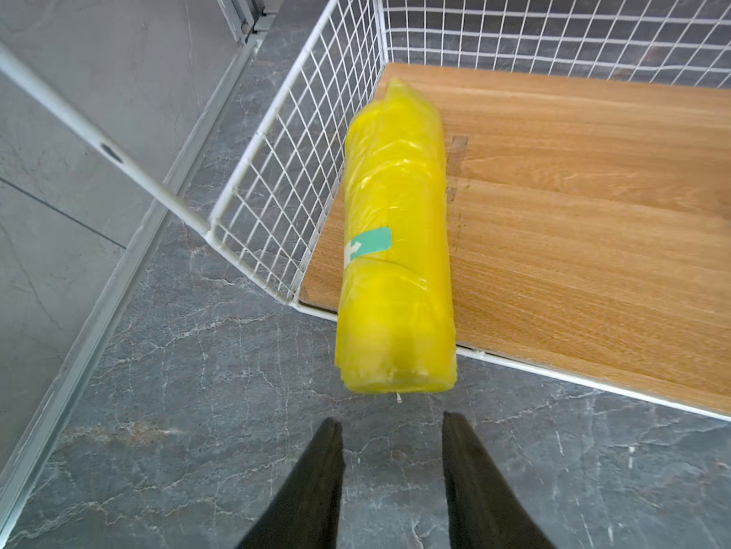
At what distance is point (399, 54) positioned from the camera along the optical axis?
242 mm

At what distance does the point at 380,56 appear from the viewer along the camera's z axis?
0.775 ft

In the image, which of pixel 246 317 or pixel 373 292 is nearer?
pixel 373 292

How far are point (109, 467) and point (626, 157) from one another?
0.33m

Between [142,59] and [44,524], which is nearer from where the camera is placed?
[44,524]

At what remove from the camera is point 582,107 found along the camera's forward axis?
0.620 feet

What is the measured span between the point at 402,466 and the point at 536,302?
10.1 cm

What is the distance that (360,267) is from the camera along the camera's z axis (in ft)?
0.39

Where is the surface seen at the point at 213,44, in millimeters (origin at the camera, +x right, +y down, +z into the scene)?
(-166, -238, 346)

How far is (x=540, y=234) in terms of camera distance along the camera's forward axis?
0.16 meters

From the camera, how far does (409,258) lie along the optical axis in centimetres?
11.7

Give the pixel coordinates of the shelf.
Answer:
(619, 214)

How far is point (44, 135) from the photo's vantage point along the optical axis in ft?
0.75

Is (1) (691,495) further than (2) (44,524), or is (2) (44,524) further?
(2) (44,524)

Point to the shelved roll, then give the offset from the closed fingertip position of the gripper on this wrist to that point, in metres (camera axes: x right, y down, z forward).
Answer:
[395, 228], offset (0.004, -0.064, 0.025)

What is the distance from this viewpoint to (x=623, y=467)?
0.426 feet

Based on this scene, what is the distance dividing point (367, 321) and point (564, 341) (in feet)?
0.34

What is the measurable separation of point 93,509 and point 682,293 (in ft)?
1.01

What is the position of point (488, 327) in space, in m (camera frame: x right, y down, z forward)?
(0.063, 0.025, 0.152)
